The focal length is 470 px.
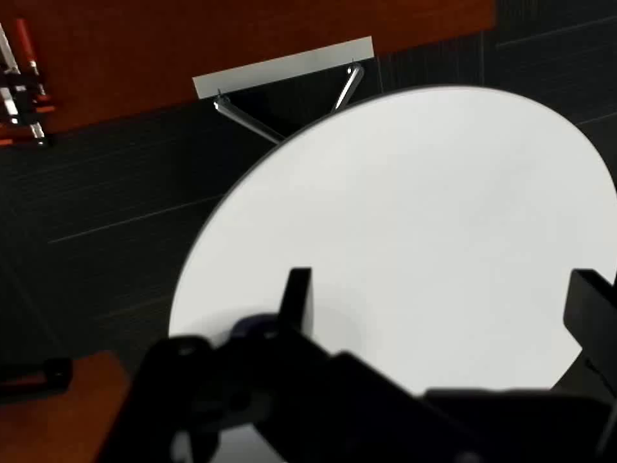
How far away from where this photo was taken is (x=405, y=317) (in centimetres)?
58.4

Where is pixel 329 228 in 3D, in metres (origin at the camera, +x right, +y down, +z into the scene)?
(0.023, -0.003, 0.500)

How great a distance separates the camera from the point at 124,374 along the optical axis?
138.7 centimetres

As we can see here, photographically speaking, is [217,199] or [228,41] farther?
[217,199]

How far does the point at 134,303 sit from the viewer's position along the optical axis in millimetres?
1294

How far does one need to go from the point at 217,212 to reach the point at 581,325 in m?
0.363

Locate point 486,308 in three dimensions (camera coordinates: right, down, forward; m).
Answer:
(0.233, 0.102, 0.601)

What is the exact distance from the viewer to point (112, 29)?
3.250ft

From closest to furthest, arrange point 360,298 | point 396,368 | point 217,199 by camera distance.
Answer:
1. point 360,298
2. point 396,368
3. point 217,199

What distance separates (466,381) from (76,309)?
1022 mm

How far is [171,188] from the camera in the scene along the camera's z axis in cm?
117.0

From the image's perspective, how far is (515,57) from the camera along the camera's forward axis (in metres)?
1.168

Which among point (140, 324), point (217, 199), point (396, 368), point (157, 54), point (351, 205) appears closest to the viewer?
point (351, 205)

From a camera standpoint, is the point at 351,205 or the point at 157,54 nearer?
the point at 351,205

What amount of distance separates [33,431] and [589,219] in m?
1.520

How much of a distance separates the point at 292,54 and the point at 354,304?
0.717 metres

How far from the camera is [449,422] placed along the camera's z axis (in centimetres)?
7.5

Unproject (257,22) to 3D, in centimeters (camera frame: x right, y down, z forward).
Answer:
(-10.8, -44.9, 103.0)

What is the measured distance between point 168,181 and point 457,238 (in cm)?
81.2

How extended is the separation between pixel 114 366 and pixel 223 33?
3.090 feet

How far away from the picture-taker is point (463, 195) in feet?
1.685

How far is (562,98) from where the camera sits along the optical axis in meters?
1.249

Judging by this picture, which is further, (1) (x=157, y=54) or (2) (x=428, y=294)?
(1) (x=157, y=54)
